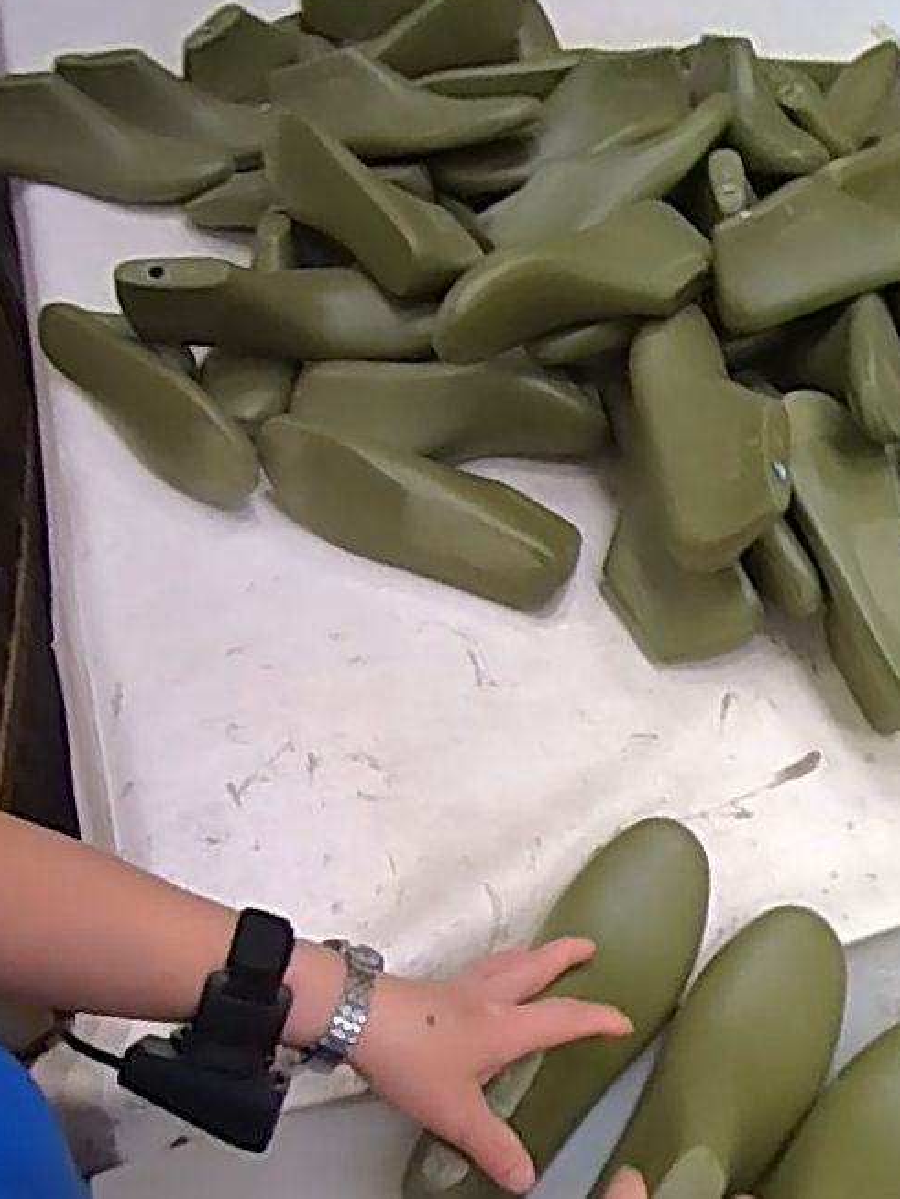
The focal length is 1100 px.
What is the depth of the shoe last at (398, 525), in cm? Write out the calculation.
Edges: (258, 454), (576, 566)
Physical size: about 25.0 cm
Size in the image = sqrt((576 - 258)^2 + (566 - 454)^2) = 337 px
Distance from the camera = focal length * physical size / size in the image = 1100 * 25.0 / 337 = 81.6 cm
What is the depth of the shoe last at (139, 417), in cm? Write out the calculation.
Edges: (52, 303), (246, 504)
Physical size: about 21.9 cm
Size in the image = sqrt((246 - 52)^2 + (504 - 303)^2) = 279 px
Distance from the camera = focal length * physical size / size in the image = 1100 * 21.9 / 279 = 86.3 cm
